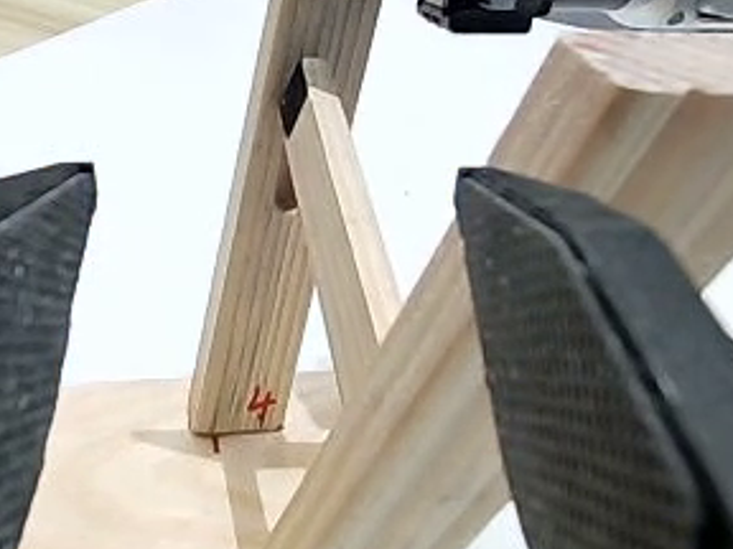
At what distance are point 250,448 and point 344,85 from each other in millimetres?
150

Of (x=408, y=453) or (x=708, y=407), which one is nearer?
(x=708, y=407)

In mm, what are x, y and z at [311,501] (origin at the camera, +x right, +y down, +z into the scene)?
(-12, 46, 167)

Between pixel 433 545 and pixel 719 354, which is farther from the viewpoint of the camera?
pixel 433 545

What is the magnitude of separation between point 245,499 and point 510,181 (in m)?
0.229

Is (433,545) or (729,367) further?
(433,545)

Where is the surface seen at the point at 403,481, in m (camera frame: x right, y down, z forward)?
(0.006, 0.037, 0.149)

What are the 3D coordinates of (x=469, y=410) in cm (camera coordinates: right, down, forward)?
(1.7, 2.2, 13.4)

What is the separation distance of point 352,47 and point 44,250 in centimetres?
17.6

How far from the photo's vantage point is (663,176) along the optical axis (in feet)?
0.345

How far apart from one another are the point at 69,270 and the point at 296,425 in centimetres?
24.0

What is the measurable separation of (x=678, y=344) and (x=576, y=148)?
0.043 metres

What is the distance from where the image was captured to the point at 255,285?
0.273 m

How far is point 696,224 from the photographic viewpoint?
0.112 meters

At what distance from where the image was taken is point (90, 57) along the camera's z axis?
2.109 ft

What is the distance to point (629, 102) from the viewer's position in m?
0.097

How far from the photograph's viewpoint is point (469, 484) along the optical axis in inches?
5.95

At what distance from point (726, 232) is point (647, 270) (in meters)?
0.049

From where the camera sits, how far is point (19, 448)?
77 mm

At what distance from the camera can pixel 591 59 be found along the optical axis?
10.1 cm

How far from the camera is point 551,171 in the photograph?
0.350 feet
